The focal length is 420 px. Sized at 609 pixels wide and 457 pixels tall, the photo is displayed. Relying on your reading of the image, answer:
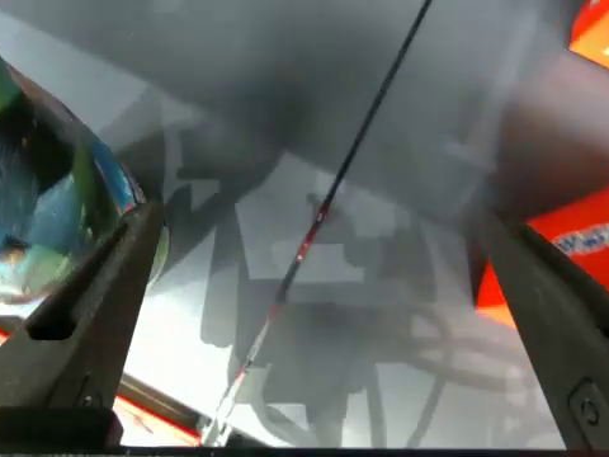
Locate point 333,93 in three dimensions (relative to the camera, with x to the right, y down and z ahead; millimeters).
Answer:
(15, -71, 218)

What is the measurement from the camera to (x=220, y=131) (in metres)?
0.211

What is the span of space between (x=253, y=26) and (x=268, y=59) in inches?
0.87

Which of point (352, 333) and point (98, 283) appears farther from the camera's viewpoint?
point (352, 333)

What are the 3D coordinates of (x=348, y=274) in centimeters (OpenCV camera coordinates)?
(2.2, 2.4, 21.1)

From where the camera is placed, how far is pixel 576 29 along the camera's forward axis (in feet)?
0.758

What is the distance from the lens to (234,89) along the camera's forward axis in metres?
0.216

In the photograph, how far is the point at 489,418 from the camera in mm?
202

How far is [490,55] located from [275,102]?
12.0 centimetres

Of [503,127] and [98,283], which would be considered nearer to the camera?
[98,283]

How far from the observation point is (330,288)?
210mm

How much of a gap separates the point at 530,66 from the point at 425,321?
150 millimetres

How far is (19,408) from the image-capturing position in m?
0.059

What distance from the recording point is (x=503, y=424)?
202mm

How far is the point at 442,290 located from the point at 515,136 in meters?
0.089

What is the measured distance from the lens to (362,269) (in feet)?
0.697

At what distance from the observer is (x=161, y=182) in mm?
204

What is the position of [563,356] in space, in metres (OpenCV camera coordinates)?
(0.053, 0.026, 0.085)

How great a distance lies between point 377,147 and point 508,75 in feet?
0.272

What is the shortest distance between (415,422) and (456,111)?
6.23 inches
